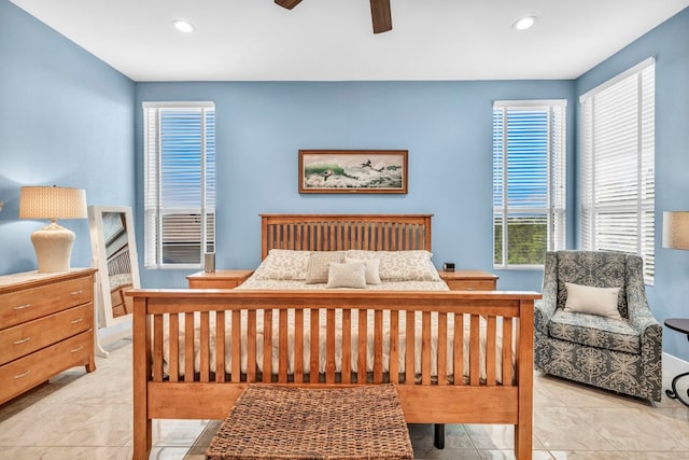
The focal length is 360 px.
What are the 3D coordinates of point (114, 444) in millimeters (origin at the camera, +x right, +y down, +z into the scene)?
(-1285, 1198, 2010)

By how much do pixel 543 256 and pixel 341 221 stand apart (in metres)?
2.39

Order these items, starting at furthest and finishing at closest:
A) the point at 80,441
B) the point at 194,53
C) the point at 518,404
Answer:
the point at 194,53, the point at 80,441, the point at 518,404

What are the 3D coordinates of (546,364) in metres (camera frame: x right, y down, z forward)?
(1.55, 1.04, 2.77)

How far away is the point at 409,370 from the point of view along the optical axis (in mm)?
1744

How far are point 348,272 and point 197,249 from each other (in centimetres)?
214

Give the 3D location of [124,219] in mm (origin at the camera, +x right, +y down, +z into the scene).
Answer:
(-2343, -115, 3826)

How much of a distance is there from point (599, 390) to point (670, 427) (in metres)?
0.48

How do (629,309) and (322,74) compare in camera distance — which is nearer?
(629,309)

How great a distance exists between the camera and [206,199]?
424cm

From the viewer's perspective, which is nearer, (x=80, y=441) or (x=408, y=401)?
(x=408, y=401)

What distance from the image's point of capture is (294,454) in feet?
4.20

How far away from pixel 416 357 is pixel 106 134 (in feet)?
12.6

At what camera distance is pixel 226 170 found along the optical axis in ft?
13.8

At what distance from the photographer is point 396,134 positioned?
4160mm

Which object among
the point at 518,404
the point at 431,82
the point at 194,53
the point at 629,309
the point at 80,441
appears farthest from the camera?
the point at 431,82

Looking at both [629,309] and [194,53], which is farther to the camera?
[194,53]

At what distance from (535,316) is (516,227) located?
5.36 feet

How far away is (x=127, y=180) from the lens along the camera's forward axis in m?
4.12

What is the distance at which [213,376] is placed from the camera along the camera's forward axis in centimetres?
181

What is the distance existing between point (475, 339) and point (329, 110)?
3184 mm

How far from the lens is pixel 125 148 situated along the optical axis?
408 centimetres

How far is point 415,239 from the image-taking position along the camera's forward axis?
3.98 meters
